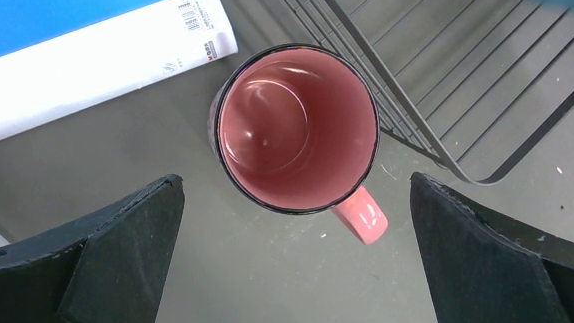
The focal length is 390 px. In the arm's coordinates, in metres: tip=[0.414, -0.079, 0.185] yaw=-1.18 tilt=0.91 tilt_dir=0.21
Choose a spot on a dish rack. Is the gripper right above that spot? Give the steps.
Dish rack: at (463, 62)
Where the gripper would land: (251, 162)
Offset right in the image ≈ 0.192 m
Offset up in the image ≈ 0.086 m
Image right, in the arm's axes = (cos(yaw), sin(yaw)) = (cos(-1.18), sin(-1.18)) = (0.381, -0.925)
Image up, in the arm's axes = (-sin(yaw), cos(yaw)) = (0.925, 0.381)
Move = offset right · image right + offset up · image up = 0.192 · (0.381, -0.925) + 0.086 · (0.925, 0.381) = (0.153, -0.145) m
Target = tip + move = (0.414, -0.079) + (0.153, -0.145) = (0.567, -0.224) m
Length of the move = √(0.153² + (-0.145)²) = 0.211 m
Lined up (within 0.02 m)? 0.211 ≥ 0.02, so no
